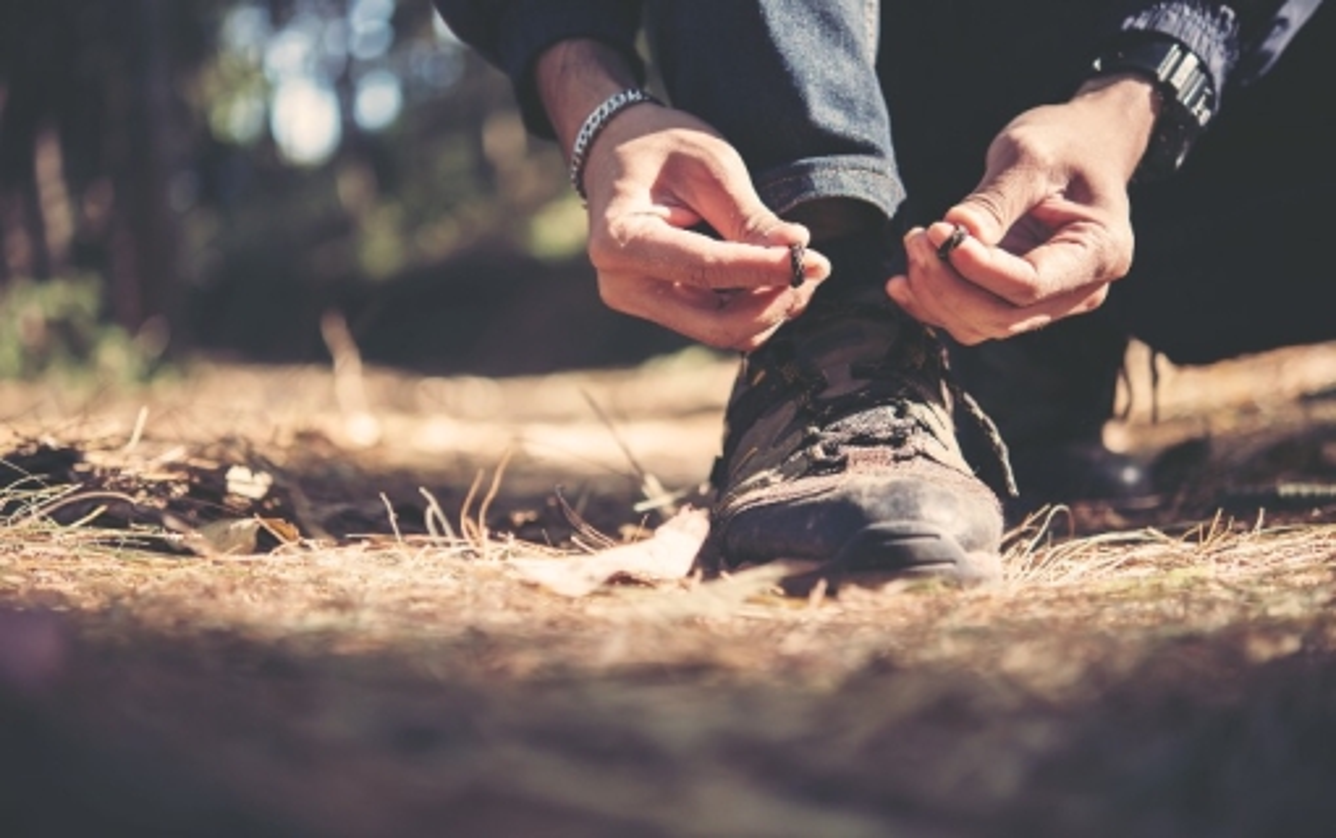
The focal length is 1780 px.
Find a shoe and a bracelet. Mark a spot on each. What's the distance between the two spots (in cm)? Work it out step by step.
Shoe: pixel (850, 454), depth ≈ 71.6 cm
Bracelet: pixel (598, 127), depth ≈ 76.7 cm
Difference across the image ≈ 17.4 cm
Depth difference = 76.7 − 71.6 = 5.1 cm
Distance = √(difference across the image² + depth difference²) = √(17.4² + 5.1²) = 18.1 cm
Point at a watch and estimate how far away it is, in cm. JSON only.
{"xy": [1174, 98], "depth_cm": 77.4}
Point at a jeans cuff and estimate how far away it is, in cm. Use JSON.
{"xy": [831, 184], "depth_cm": 75.7}
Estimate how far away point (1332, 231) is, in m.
0.908
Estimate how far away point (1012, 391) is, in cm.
95.4
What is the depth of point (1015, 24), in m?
0.890
